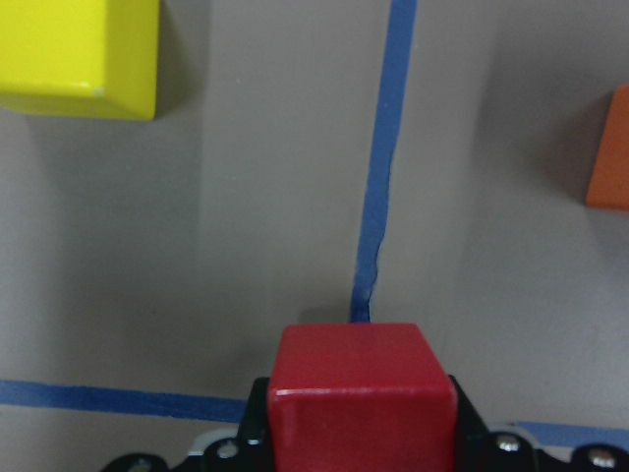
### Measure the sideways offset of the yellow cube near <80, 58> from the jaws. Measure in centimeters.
7.4 left

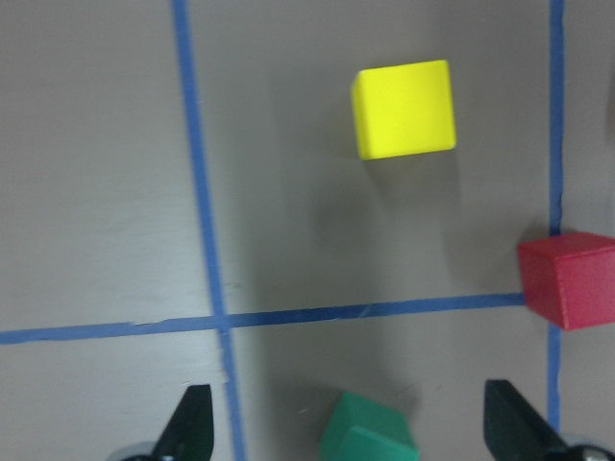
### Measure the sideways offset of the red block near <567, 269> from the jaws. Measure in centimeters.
14.2 right

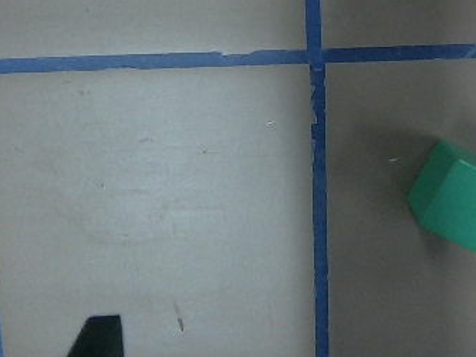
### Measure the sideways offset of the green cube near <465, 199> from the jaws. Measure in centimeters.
10.7 right

